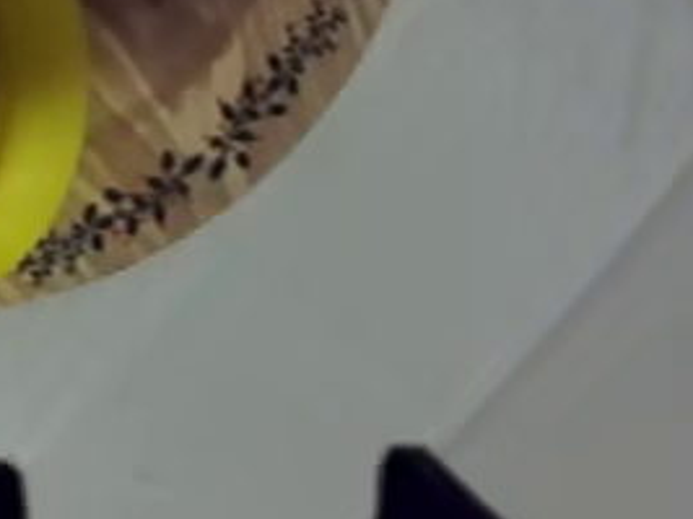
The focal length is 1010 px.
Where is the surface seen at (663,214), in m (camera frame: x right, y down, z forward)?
(0.166, -0.023, 0.512)

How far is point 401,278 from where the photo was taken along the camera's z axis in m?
0.446

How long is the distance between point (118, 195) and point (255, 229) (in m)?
0.067

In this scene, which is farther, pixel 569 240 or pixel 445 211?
pixel 569 240

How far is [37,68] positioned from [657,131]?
0.320m

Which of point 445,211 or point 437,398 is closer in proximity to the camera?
point 445,211

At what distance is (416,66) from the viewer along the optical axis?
393 millimetres

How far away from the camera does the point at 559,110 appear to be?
44.4cm

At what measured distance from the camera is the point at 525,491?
50.5 centimetres

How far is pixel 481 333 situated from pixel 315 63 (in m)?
0.189

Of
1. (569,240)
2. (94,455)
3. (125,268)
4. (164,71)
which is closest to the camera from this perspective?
(164,71)

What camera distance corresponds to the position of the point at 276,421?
454 millimetres

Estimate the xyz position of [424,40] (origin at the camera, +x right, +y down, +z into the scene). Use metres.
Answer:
(0.031, -0.085, 0.388)

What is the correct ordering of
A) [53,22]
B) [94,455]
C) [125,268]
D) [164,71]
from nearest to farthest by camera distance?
[53,22] → [164,71] → [125,268] → [94,455]

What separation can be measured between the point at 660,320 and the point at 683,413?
0.050 m

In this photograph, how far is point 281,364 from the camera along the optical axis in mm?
437

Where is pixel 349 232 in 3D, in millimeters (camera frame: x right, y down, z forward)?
(1, -11, 418)

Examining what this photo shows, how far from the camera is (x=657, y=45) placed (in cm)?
45.5

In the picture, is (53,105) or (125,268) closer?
(53,105)

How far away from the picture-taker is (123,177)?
1.123ft

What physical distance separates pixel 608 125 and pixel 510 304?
10.0cm

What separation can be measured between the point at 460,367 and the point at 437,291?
0.180 ft

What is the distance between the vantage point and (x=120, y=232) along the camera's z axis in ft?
1.145
